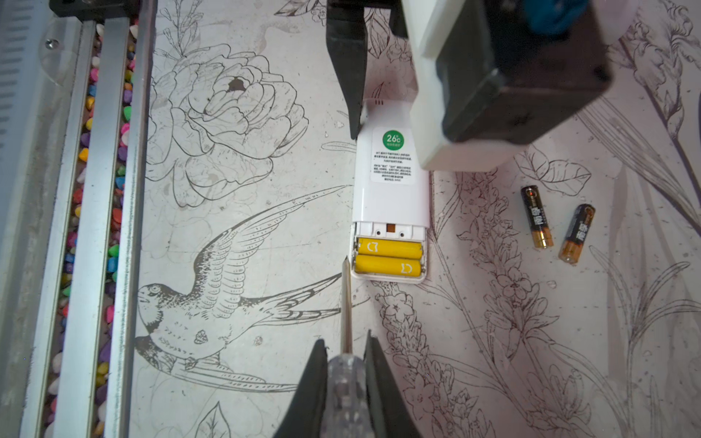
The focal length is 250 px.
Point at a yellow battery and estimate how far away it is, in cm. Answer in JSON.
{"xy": [368, 263], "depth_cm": 16.2}
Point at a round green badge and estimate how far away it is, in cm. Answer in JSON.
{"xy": [393, 139], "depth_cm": 18.2}
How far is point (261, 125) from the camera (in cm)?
20.3
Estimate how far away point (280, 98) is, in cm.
21.0
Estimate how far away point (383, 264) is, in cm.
16.1
